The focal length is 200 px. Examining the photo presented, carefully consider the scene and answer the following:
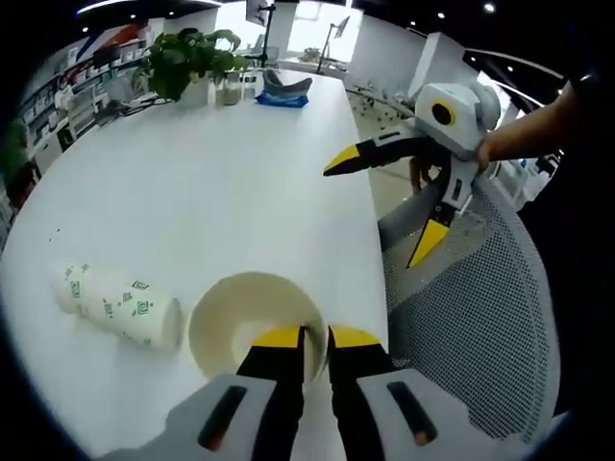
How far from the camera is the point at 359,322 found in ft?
0.67

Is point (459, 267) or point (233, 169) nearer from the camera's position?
point (459, 267)

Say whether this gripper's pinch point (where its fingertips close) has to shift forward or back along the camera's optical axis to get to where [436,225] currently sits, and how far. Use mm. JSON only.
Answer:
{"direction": "forward", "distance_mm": 37}

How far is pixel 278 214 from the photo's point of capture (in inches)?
10.99

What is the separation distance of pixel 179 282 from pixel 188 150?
29.6cm

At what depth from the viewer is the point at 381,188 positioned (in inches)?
73.77

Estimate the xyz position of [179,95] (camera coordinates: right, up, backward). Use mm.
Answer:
(-419, 425, -433)

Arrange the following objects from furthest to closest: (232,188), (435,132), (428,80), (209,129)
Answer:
(428,80)
(209,129)
(232,188)
(435,132)

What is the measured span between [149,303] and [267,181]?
0.25 m

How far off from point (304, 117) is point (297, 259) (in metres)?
0.48

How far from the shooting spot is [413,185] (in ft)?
0.79

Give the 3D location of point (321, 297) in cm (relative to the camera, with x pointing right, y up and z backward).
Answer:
(1.0, -7.4, -21.5)

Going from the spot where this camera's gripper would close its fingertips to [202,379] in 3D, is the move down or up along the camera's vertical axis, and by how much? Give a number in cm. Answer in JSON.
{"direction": "down", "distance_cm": 9.0}

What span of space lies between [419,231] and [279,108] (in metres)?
0.57

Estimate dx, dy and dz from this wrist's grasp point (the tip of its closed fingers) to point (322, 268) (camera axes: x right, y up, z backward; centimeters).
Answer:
(1.5, 0.5, -11.5)

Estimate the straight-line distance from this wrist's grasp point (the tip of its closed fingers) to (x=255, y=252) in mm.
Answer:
130

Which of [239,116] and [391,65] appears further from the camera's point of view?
[391,65]

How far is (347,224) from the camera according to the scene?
0.29 m

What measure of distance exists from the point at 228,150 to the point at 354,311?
0.36 meters

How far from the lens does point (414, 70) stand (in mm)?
3150

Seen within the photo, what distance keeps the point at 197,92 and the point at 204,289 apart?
0.65 metres

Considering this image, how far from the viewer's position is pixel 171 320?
0.13m

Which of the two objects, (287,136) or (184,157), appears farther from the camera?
(287,136)

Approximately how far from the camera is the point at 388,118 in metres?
3.48

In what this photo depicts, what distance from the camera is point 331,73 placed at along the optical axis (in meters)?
2.45

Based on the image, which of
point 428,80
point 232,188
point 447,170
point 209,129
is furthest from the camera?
point 428,80

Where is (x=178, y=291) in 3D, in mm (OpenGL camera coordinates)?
(-147, -67, -181)
